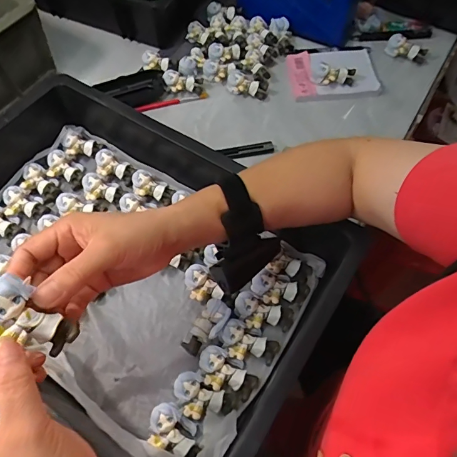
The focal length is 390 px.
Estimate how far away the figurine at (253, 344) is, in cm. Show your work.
Endpoints: (221, 332), (272, 361)
True span ≈ 6.1 cm
Span in pixels = sqrt((272 - 221)^2 + (361 - 332)^2) = 59 px
Depth = focal length * true span / span in pixels = 390 * 6.1 / 59 = 40.3 cm
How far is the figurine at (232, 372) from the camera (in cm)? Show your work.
Endpoints: (199, 356), (250, 395)
True span ≈ 6.4 cm
Span in pixels = sqrt((250 - 199)^2 + (395 - 356)^2) = 64 px
Depth = focal length * true span / span in pixels = 390 * 6.4 / 64 = 39.0 cm
